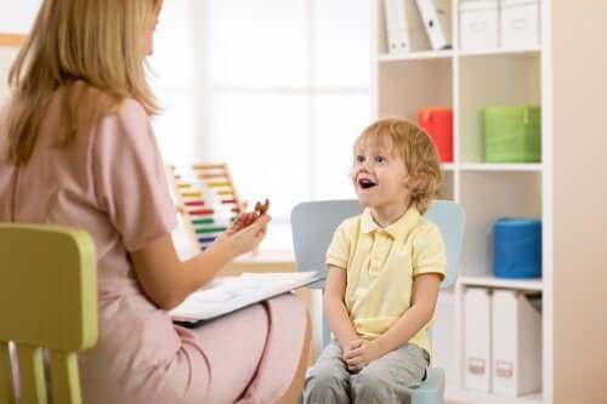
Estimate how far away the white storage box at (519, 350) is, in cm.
341.4
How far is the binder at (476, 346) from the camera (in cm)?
347.9
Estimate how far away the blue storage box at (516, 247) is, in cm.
341.0
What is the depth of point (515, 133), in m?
3.432
